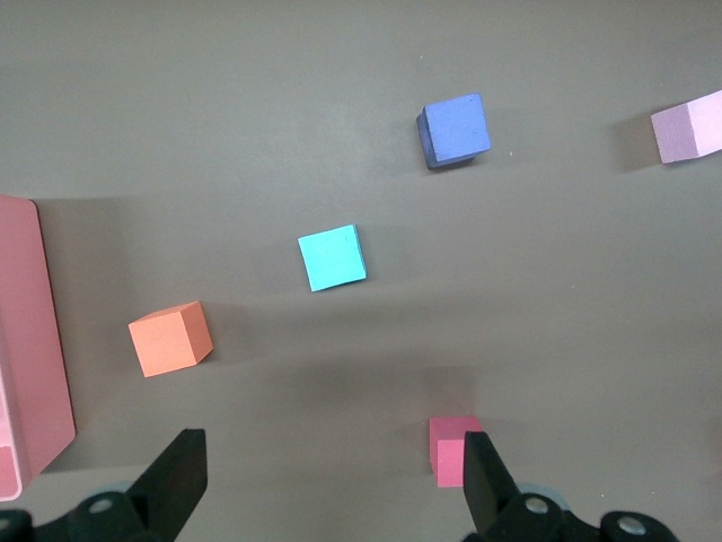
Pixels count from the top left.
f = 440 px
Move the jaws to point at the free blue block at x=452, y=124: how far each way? Slide 10.1cm to the right and 19.3cm up.
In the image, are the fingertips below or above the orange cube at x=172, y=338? The fingertips appear below the orange cube at x=172, y=338 in the image.
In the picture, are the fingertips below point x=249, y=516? No.
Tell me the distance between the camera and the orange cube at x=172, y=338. Close to 47.2cm.
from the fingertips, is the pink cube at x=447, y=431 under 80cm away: yes
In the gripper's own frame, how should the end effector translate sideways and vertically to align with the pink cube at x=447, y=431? Aligning the claw with the pink cube at x=447, y=431 in the gripper's own frame takes 10.8cm to the right and 15.4cm down.
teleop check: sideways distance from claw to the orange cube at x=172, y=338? 19.9cm to the left to line up with the orange cube at x=172, y=338.
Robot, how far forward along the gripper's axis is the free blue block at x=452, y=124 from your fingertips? Something like 30.6cm.
